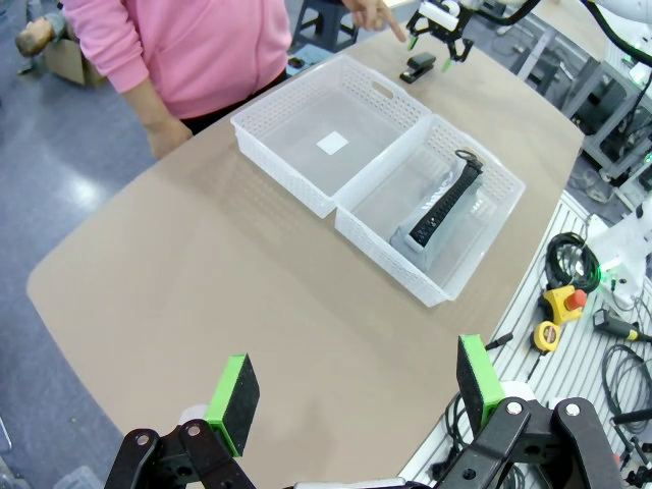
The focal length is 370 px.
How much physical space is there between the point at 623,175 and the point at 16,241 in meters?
3.761

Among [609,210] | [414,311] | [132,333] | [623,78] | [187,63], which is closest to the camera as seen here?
[132,333]

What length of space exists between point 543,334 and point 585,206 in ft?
5.773

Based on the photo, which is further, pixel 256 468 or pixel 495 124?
pixel 495 124

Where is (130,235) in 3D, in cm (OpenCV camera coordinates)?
(-30.2, -2.3, 51.5)

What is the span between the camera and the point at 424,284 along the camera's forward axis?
49.5 cm

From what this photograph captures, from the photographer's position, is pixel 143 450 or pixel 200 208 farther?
pixel 200 208

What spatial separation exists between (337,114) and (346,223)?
270 mm

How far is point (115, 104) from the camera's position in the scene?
1763 mm

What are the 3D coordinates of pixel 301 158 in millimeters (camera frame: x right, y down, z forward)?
(-45, -159, 622)

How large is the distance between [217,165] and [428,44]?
674mm

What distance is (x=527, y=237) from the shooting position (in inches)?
25.04

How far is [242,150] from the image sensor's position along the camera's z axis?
595 mm

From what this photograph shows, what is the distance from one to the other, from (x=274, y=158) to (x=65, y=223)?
146.4cm

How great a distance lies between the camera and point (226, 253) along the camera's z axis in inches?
20.84

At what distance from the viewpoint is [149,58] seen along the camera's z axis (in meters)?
0.562

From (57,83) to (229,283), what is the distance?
7.842 ft

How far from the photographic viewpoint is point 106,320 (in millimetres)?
456

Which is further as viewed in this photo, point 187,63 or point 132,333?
point 187,63

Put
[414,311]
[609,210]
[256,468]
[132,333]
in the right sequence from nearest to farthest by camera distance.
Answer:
[256,468] → [132,333] → [414,311] → [609,210]

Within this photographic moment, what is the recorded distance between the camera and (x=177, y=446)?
9.1cm

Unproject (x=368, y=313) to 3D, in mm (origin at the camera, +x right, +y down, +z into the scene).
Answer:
(59, 89, 524)

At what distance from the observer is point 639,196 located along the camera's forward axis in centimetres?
202.8
